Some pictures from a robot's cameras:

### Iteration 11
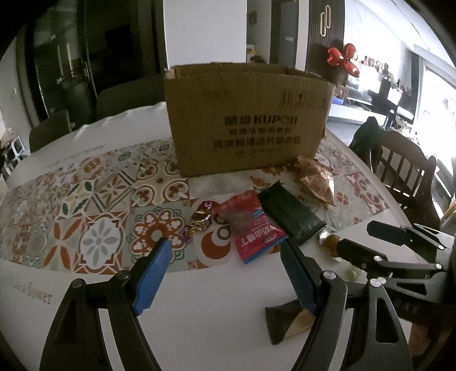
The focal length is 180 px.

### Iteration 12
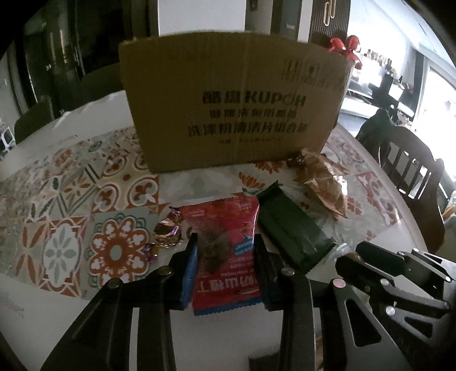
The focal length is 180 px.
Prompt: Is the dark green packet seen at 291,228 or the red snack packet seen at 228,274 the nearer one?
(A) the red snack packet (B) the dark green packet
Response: A

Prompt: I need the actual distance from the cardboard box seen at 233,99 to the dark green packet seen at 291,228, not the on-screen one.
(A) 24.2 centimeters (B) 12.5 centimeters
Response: B

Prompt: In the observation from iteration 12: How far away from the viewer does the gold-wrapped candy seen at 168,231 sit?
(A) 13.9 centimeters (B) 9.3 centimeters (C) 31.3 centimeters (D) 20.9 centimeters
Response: A

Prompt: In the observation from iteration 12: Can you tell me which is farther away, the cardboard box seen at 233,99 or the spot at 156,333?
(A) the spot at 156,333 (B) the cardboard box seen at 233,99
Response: B

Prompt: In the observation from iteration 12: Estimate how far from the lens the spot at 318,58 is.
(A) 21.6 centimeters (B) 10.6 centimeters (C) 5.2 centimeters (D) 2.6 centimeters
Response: B

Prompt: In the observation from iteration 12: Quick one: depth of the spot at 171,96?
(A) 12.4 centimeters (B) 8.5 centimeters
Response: A

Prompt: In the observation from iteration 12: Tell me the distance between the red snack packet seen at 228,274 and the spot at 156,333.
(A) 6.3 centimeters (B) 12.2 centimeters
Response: A

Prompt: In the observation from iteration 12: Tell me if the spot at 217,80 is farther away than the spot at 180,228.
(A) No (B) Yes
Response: A

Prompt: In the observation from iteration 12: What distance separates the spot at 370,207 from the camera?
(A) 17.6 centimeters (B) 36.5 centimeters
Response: A

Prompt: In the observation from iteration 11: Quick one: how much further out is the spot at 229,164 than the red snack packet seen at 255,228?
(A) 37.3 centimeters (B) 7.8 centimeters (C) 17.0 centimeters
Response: B

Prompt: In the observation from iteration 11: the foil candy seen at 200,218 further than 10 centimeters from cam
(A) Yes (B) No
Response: A

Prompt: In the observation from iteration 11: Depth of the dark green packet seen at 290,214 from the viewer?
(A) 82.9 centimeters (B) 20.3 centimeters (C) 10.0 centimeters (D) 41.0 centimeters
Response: B

